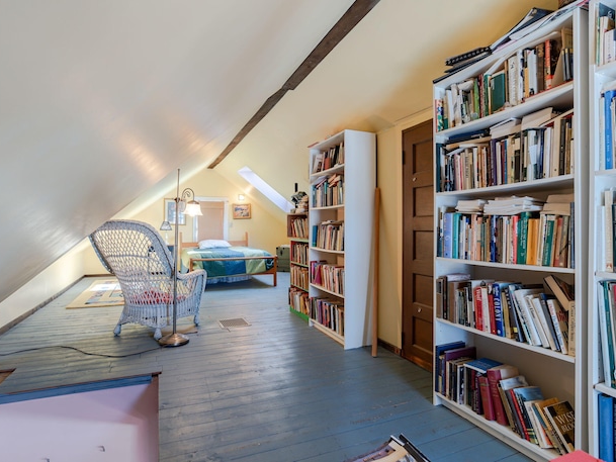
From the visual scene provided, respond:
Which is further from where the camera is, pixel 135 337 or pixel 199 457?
pixel 135 337

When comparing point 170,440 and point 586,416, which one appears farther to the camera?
point 170,440

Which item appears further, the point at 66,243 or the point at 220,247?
the point at 220,247

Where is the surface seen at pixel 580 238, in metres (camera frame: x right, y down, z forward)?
(1.11, 0.03, 1.39)

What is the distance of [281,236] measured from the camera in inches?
354

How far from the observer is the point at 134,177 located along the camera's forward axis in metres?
3.04

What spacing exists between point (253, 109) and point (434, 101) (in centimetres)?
237

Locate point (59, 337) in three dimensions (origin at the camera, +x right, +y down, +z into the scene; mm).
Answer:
(-2486, 1061, 3414)

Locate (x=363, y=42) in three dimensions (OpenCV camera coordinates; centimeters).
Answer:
(40, -135, 245)

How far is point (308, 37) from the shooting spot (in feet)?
8.03

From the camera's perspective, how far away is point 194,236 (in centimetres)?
819

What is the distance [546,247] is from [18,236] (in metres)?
2.52

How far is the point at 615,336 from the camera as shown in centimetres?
130

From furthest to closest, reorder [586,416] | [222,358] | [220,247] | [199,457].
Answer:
[220,247] → [222,358] → [199,457] → [586,416]

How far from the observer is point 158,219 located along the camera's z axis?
7.90 metres

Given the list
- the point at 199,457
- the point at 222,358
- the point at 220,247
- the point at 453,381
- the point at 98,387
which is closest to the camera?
the point at 199,457

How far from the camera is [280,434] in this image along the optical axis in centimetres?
188

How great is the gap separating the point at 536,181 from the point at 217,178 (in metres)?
7.71

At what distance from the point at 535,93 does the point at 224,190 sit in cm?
761

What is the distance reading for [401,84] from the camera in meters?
2.59

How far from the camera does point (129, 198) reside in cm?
435

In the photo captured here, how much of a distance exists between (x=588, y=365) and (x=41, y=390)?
3.14 metres

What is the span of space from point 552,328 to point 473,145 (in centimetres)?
103
